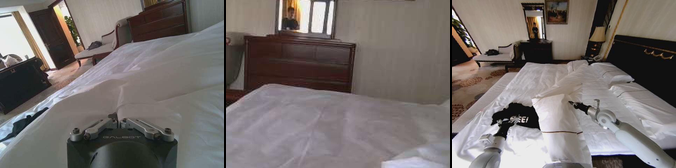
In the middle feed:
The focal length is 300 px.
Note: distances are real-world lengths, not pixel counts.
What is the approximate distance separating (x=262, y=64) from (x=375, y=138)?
2384 mm

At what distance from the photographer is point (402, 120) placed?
3.995 ft

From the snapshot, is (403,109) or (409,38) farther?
(409,38)

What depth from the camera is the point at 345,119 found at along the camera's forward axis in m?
1.146

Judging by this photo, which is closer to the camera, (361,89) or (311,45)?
(311,45)

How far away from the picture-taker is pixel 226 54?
2.966 m

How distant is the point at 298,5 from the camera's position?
11.348ft

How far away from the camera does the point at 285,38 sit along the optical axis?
3.094 meters

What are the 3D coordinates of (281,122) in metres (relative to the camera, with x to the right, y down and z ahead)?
(-0.192, 0.133, 1.018)

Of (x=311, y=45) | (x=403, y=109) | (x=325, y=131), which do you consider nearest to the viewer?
(x=325, y=131)

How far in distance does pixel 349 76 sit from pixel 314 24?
2.592 ft

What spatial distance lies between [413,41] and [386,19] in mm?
384

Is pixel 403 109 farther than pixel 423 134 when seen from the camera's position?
Yes

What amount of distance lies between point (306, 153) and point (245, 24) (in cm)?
305.2

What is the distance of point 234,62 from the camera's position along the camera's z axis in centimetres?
321.5

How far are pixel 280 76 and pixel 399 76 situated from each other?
137.0cm

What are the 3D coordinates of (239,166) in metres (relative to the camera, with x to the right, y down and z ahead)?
(-0.223, 0.187, 0.655)

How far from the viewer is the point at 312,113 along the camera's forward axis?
115.1 centimetres

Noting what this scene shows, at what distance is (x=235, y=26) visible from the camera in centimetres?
352.8

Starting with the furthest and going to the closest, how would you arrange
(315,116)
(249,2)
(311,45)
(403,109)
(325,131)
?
(249,2) → (311,45) → (403,109) → (315,116) → (325,131)

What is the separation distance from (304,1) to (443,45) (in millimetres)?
1610

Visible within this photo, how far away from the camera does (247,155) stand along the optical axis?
28.81 inches

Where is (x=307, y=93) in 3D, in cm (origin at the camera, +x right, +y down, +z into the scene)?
(-15.9, 5.0, 155.1)
